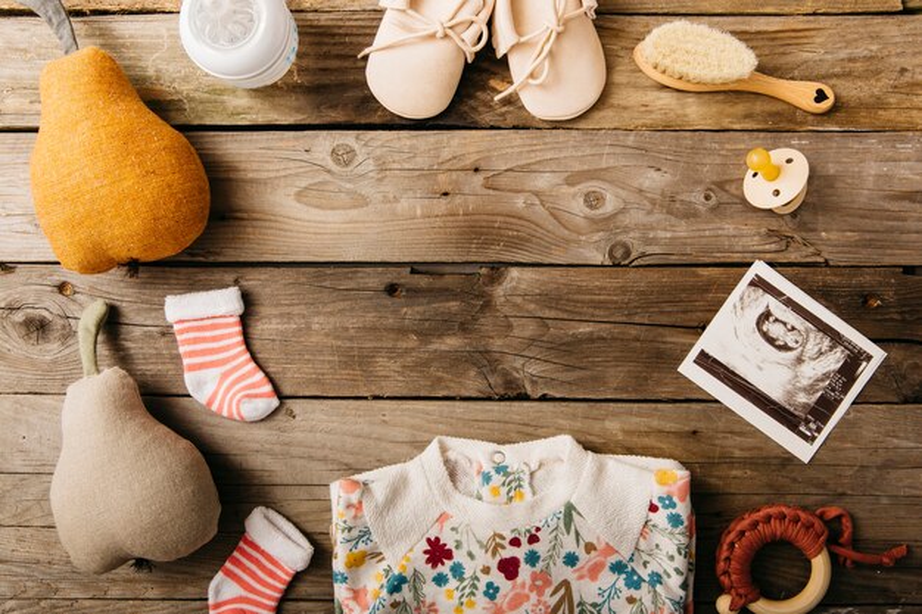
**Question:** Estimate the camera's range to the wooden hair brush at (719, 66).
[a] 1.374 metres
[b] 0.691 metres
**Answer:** b

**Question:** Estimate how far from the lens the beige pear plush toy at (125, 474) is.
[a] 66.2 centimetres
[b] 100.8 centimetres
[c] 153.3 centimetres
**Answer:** a

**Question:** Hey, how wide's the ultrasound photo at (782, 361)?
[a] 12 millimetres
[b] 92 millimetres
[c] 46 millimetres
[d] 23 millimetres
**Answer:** b

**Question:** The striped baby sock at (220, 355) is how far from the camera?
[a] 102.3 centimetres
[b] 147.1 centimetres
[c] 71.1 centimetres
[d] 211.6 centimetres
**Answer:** c

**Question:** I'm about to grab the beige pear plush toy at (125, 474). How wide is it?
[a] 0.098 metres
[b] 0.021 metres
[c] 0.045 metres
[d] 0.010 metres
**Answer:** a

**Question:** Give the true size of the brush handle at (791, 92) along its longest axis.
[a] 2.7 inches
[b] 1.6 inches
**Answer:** a

